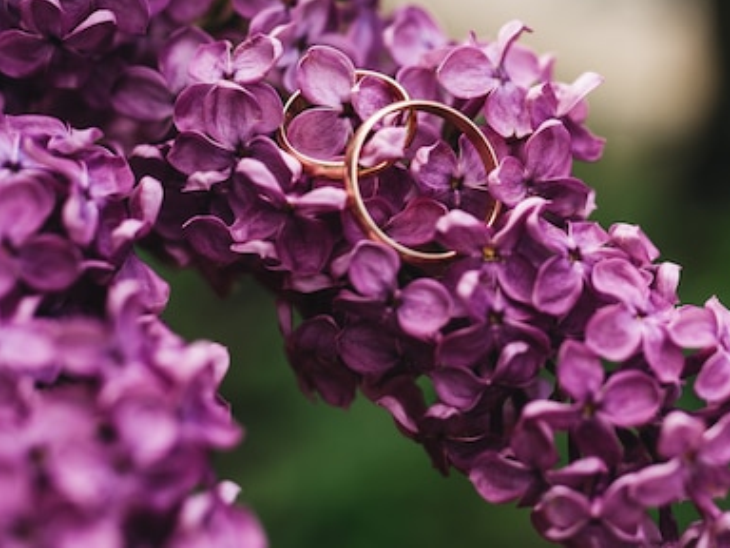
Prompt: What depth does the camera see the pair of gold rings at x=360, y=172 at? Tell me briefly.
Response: The camera is separated from the pair of gold rings at x=360, y=172 by 28.4 centimetres.

